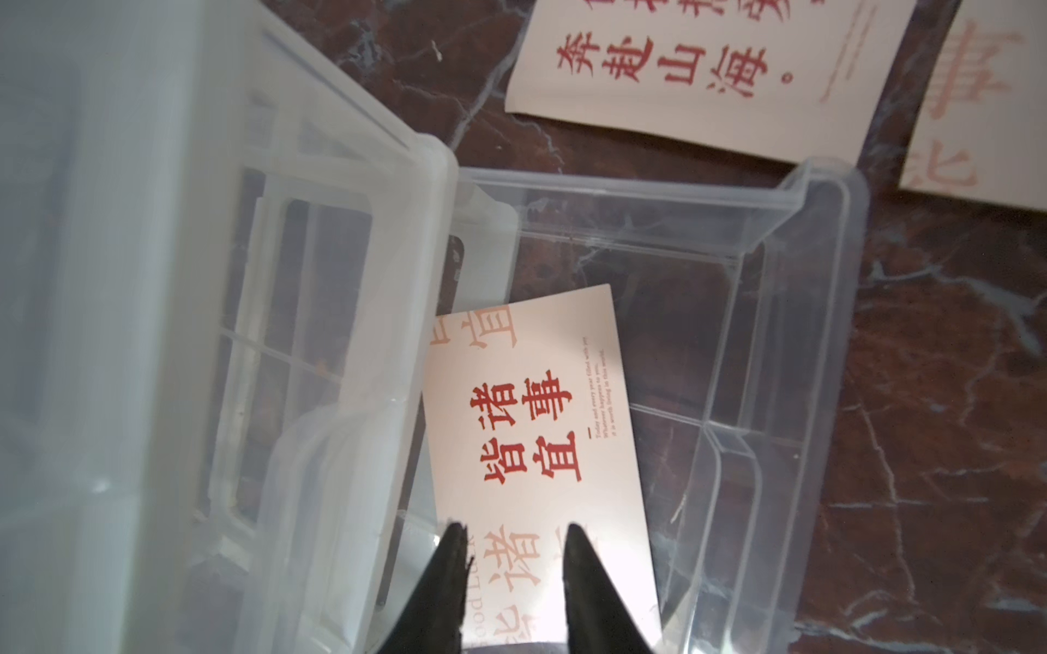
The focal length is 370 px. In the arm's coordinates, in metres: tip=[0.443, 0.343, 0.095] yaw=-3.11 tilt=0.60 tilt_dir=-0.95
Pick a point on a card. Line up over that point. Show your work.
Card: pixel (529, 428)
Where the gripper would land: (571, 456)
Gap right in the image ≈ -0.019 m
Gap up in the image ≈ 0.011 m
Image right, in the arm's axes = (cos(yaw), sin(yaw)) = (cos(-3.11), sin(-3.11)) = (-1.000, -0.032)
Image up, in the arm's axes = (-sin(yaw), cos(yaw)) = (0.032, -1.000)
Move = gap right × image right + gap up × image up = -0.019 × (-1.000, -0.032) + 0.011 × (0.032, -1.000) = (0.019, -0.010) m
Goal = tip + move = (0.443, 0.343) + (0.019, -0.010) = (0.462, 0.333) m
Length of the move = √(0.019² + (-0.010)²) = 0.021 m
Lined up already (within 0.02 m)? 0.021 ≥ 0.02, so no
